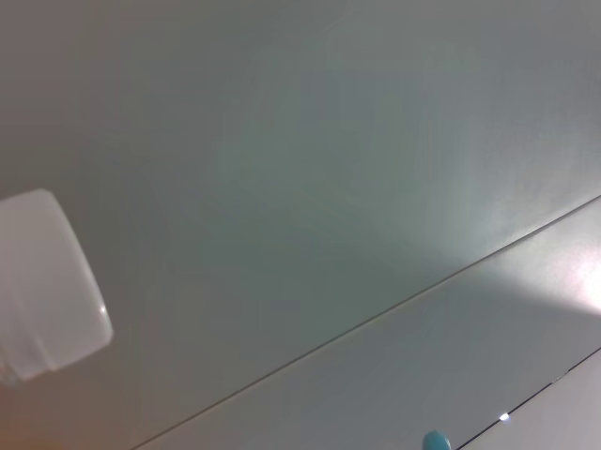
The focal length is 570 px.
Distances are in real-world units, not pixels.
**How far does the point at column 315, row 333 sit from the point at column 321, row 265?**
approximately 3.3 inches

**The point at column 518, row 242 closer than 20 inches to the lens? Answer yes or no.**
no

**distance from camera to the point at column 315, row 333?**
approximately 23.3 inches

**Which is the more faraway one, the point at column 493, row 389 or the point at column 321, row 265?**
the point at column 493, row 389

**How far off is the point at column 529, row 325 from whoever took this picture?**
approximately 33.9 inches

